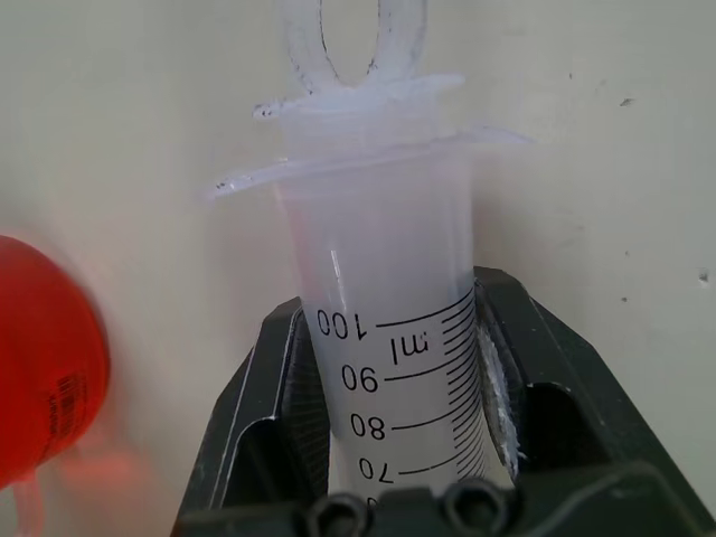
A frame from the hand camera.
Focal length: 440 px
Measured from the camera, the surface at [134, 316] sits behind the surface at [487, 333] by 6 centimeters.
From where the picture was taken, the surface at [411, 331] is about 7 centimeters away.
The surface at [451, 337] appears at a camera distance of 7 centimeters.
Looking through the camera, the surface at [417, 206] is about 7 centimeters away.
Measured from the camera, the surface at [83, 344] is 14 centimeters away.
